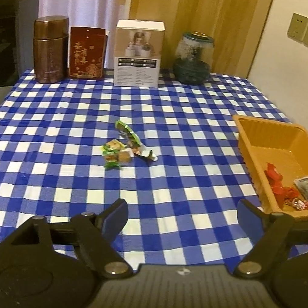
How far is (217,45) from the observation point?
745 millimetres

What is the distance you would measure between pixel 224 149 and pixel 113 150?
0.238 meters

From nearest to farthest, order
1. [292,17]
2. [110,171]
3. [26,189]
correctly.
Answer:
[26,189] → [110,171] → [292,17]

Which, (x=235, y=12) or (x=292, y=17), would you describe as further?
(x=235, y=12)

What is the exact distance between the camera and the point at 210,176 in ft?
1.386

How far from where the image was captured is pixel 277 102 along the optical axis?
0.690 meters

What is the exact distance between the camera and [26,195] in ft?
1.092

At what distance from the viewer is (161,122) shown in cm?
53.8

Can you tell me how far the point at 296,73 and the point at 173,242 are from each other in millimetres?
631

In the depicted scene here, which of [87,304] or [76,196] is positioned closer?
[87,304]

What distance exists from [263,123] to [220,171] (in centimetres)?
16.8

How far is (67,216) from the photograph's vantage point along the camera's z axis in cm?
32.1

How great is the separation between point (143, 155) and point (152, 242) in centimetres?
16.7

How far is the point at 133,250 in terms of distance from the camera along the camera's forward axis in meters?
0.296

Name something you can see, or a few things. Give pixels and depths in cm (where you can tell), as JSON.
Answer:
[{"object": "red tin", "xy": [87, 53], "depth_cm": 60.6}, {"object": "brown canister", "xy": [49, 48], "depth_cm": 55.7}, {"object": "dark glass jar", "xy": [194, 58]}, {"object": "white box", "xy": [139, 53], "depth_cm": 59.5}, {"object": "orange plastic tray", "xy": [305, 149], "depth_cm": 46.2}]

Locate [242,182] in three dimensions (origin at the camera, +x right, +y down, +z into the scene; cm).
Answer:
(16.9, 5.6, 41.5)

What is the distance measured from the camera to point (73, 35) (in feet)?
1.840

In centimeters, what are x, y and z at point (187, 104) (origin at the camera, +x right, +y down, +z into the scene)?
(9.2, -13.6, 61.4)
